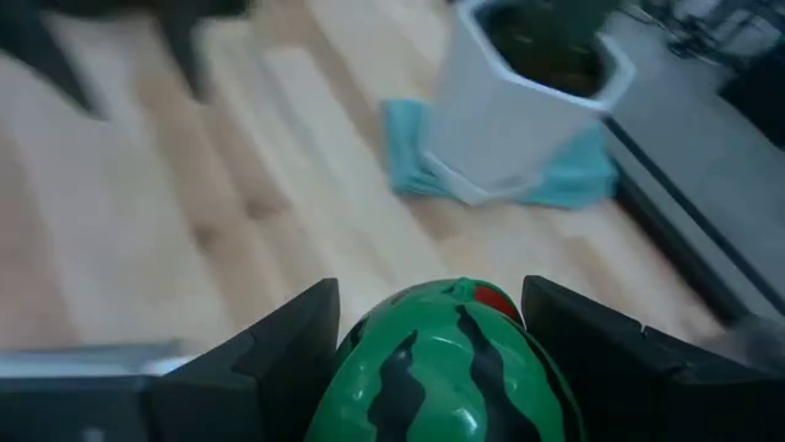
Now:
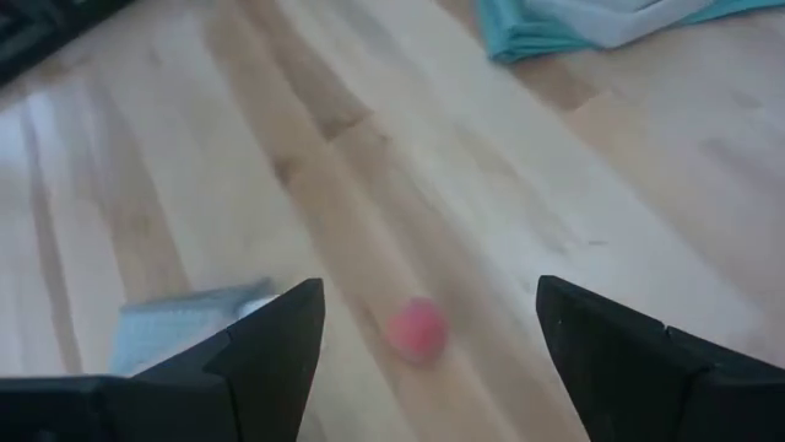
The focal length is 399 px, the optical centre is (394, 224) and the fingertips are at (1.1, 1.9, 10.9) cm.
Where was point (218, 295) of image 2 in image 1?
[122, 351]
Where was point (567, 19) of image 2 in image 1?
[445, 178]
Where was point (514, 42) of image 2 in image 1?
[408, 182]
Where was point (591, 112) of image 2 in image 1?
[453, 246]
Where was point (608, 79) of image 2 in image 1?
[465, 226]
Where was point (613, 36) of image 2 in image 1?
[472, 199]
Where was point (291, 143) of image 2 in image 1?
[213, 214]
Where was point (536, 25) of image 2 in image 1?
[425, 176]
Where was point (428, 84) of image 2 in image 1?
[341, 194]
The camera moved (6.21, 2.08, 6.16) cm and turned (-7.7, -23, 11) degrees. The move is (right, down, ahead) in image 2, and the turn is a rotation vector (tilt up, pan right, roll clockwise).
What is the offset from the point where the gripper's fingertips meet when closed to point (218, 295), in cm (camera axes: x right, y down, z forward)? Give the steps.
Match in image 1: (122, 351)
Lens distortion: small
Without the rotation = (122, 351) rotated by (7.7, 23, -11) degrees = (337, 306)
Shift in x = 337 - 218 = 119 px
Pixels from centre = 337 - 394 = -57 px
Depth = (focal length × move right - pixels from centre × move ahead) / shift = (399 × 6.21 - (-57) × 6.16) / 119 = (2477.79 - (-351.12)) / 119 = 2828.91 / 119 = 23.8 cm
Right of the camera = (x - centre x) × depth / focal length = (218 - 394) × 23.8 / 399 = -10.5 cm
Down from the camera = (y - centre y) × depth / focal length = (295 - 224) × 23.8 / 399 = 4.2 cm
From the fingertips = (right, down, depth) - fingertips = (-10.5, 4.2, 23.8) - (1.1, 1.9, 10.9) = (-11.6, 2.3, 12.9) cm
If I closed now, would that point be between the fingertips? no
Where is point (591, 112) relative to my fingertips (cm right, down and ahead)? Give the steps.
Match in image 1: (453, 246)
Lens distortion: small
Without the rotation = (453, 246) rotated by (7.7, 23, -11) degrees = (636, 160)
Shift in y = 160 - 112 = 48 px
Pixels from centre = 160 - 224 = -64 px
Depth = (focal length × move down - pixels from centre × move ahead) / shift = (399 × 2.08 - (-64) × 6.16) / 48 = (829.92 - (-394.24)) / 48 = 1224.16 / 48 = 25.5 cm
Right of the camera ≈ 12.8 cm
Down from the camera ≈ -7.2 cm
From the fingertips = (right, down, depth) - fingertips = (12.8, -7.2, 25.5) - (1.1, 1.9, 10.9) = (11.7, -9.1, 14.6) cm
If I closed now, would that point be between the fingertips? no
